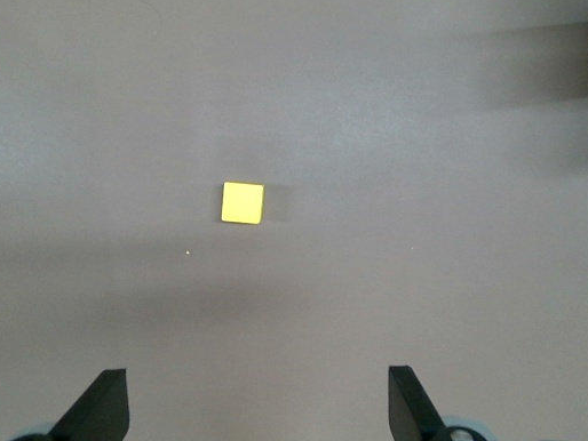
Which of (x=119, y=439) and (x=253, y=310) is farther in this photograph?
(x=253, y=310)

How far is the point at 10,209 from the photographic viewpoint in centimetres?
60.7

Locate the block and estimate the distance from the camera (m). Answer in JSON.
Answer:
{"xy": [243, 202], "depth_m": 0.544}

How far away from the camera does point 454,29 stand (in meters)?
0.582

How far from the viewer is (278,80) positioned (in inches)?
23.19

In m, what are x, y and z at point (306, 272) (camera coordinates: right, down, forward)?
(0.016, 0.072, 0.618)

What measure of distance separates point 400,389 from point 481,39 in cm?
57.6

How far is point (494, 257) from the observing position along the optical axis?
2.023 feet

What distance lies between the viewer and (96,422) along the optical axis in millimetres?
124

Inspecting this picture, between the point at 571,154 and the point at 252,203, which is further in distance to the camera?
the point at 571,154

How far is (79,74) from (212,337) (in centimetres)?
40.5

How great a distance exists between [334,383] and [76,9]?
62.5 cm

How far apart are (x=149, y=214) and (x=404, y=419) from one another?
0.535 m

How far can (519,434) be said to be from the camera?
64.6cm

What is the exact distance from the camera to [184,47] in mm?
584

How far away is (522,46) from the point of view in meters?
0.585

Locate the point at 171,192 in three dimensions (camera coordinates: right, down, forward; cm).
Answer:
(-16.9, -3.9, 60.6)

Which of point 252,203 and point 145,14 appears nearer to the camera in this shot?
point 252,203
